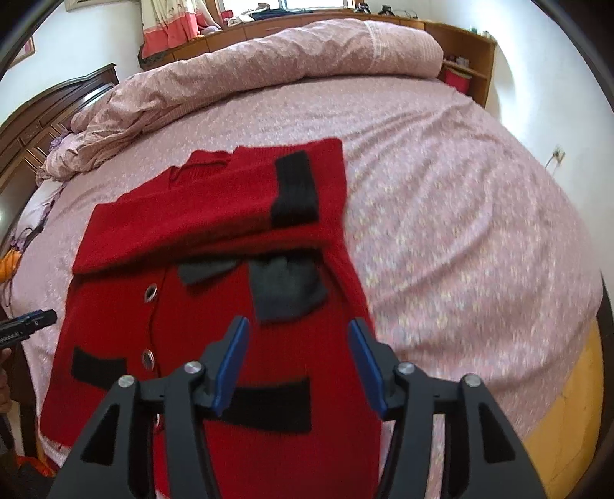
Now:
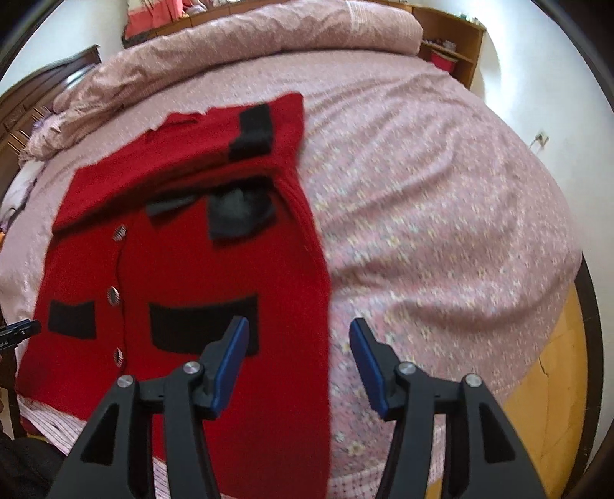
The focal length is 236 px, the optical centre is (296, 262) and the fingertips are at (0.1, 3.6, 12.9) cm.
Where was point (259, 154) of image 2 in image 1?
[305, 222]
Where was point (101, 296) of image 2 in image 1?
[134, 357]
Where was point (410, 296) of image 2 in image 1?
[452, 370]
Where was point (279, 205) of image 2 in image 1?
[330, 283]
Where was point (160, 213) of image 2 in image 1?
[195, 281]
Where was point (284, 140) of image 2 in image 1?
[330, 203]
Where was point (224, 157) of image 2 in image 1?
[265, 223]
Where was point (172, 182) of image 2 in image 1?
[206, 245]
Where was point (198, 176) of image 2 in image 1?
[236, 241]
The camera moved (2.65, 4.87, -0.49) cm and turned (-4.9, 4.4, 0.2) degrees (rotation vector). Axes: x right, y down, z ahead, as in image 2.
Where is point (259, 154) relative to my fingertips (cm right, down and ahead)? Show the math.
Match in image 1: (305, 222)
Lens distortion: too large to triangulate
Estimated depth ≈ 20.1 cm
Right of the camera ≈ -3.4 cm
Down from the camera ≈ -10.1 cm
Offset = (right, down, depth) - fingertips = (-3.4, -10.1, 20.1) - (0.1, 3.6, 12.9) = (-3.5, -13.7, 7.2) cm
Between the fingers? no
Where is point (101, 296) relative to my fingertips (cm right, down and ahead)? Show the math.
Match in image 1: (134, 357)
Lens distortion: too large to triangulate
Estimated depth ≈ 19.1 cm
Right of the camera ≈ -21.4 cm
Down from the camera ≈ 3.7 cm
Offset = (right, down, depth) - fingertips = (-21.4, 3.7, 19.1) - (0.1, 3.6, 12.9) = (-21.5, 0.1, 6.2) cm
Between the fingers? no
